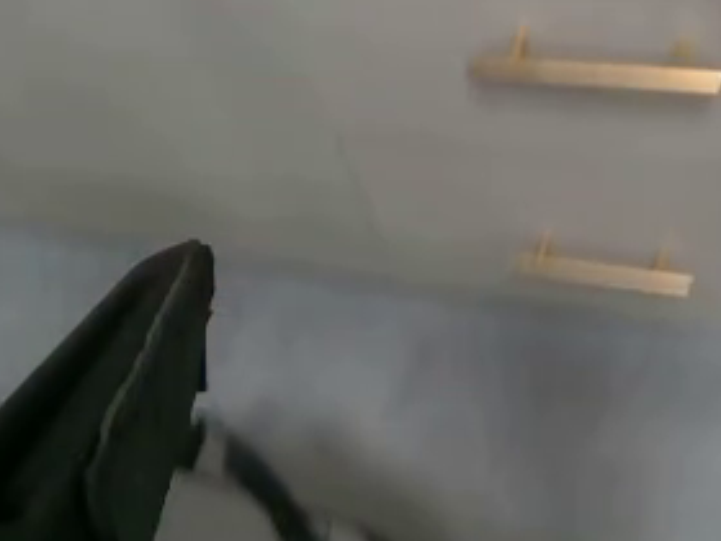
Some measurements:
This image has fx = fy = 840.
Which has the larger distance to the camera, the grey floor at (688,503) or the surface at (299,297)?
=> In this photo, of the grey floor at (688,503) and the surface at (299,297), the more distant one is the surface at (299,297).
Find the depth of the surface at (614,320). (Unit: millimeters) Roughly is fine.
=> The distance between the lens and the surface at (614,320) is 825 mm.
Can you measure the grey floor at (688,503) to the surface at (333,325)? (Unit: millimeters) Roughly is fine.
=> The distance from the grey floor at (688,503) to the surface at (333,325) is 396 mm.
